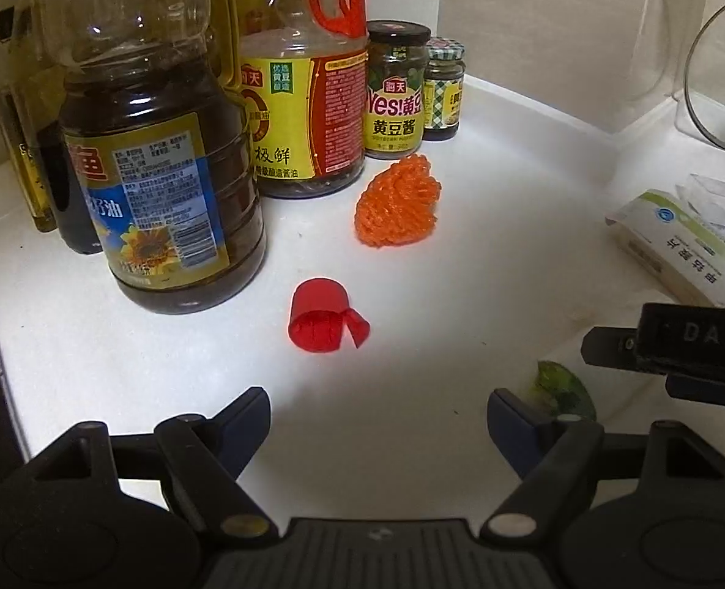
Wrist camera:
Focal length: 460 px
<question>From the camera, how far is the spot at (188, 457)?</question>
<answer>0.081 meters</answer>
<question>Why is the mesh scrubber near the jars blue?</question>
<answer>It isn't blue; it's orange.</answer>
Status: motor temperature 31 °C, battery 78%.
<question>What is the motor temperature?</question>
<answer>31 °C.</answer>
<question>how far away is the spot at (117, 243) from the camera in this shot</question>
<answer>0.227 meters</answer>
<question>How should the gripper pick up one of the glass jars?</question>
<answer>Grip its sides gently but firmly, and keep it upright.</answer>
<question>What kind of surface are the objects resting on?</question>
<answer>A white countertop.</answer>
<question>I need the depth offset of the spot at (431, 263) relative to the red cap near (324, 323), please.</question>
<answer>0.060 meters</answer>
